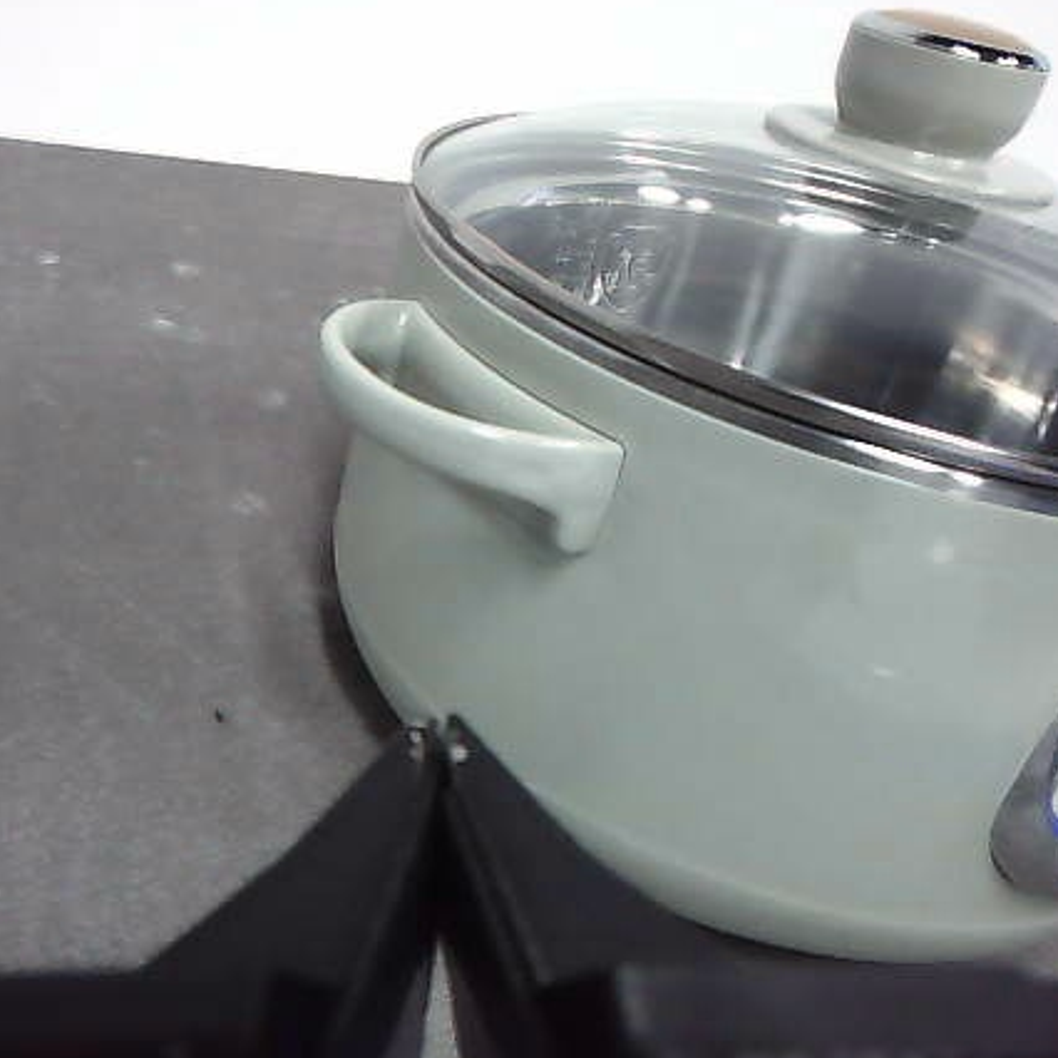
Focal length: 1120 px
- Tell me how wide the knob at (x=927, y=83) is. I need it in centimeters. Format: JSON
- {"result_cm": 4.4}
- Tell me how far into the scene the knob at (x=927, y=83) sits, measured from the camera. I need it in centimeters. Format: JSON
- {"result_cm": 25.6}
